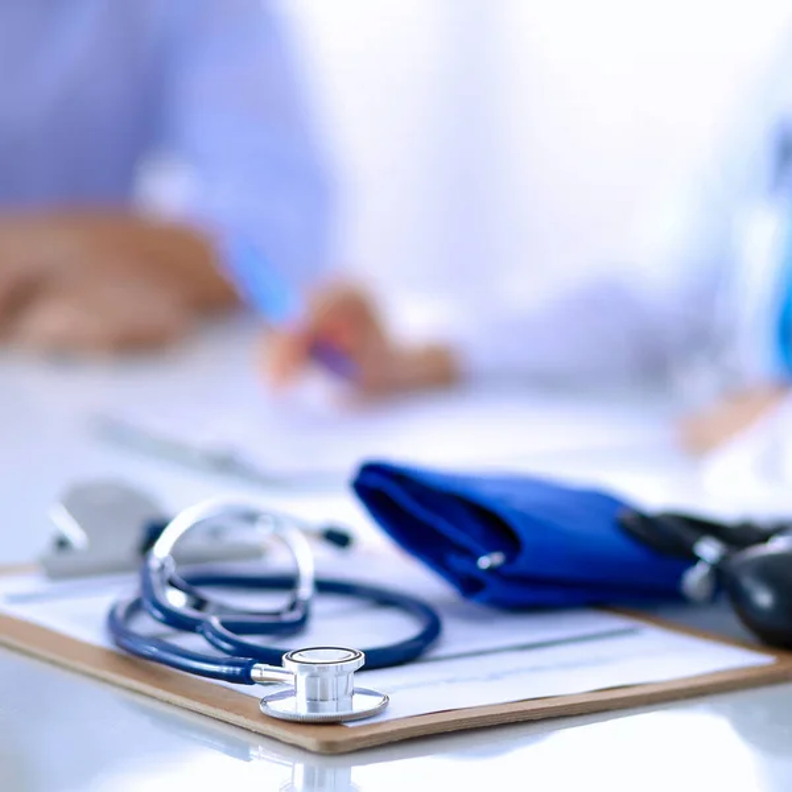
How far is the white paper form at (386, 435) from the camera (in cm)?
244.7
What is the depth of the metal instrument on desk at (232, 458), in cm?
213.9
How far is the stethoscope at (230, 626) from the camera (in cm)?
134.9
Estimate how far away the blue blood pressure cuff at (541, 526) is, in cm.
145.1
